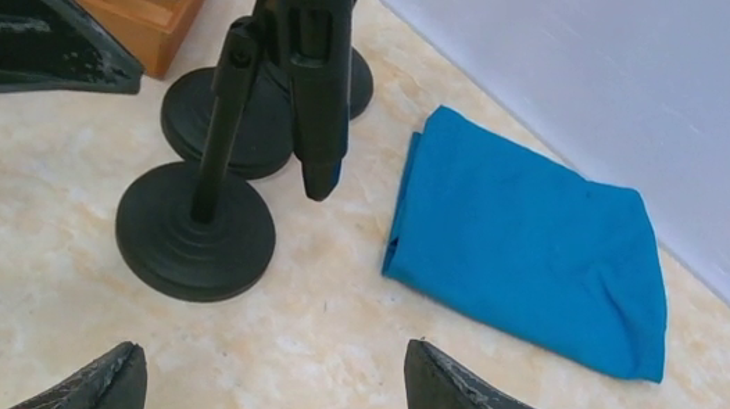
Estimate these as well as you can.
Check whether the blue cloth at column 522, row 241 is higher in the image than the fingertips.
yes

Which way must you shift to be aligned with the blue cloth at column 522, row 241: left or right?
right

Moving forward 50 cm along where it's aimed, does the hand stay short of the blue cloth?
no

